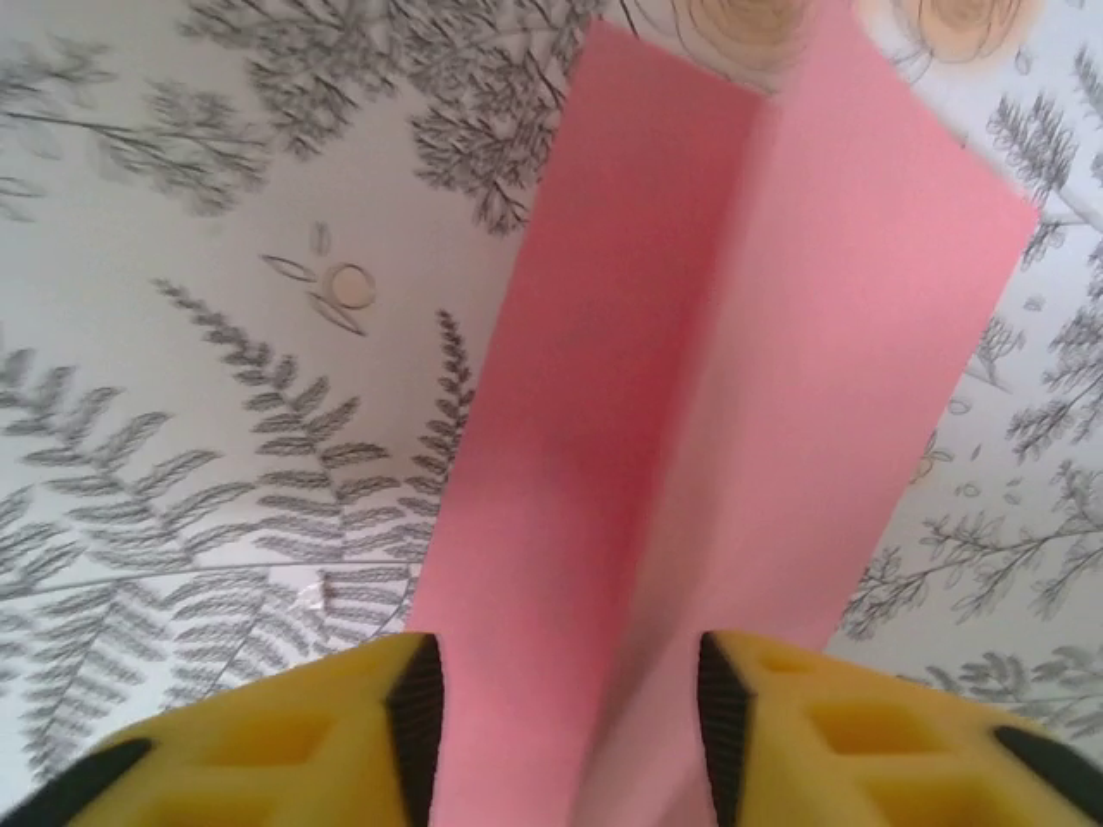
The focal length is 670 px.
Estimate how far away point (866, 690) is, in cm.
7.1
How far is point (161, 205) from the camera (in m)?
0.100
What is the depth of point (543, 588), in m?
0.132
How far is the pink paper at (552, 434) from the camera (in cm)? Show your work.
Actual size ≈ 3.6 cm
Edges: (473, 413), (658, 463)
Size in pixels = √((658 − 473)² + (463 − 413)²) = 192 px
Depth = focal length × actual size ÷ size in pixels = 670 × 3.6 ÷ 192 = 12.6 cm
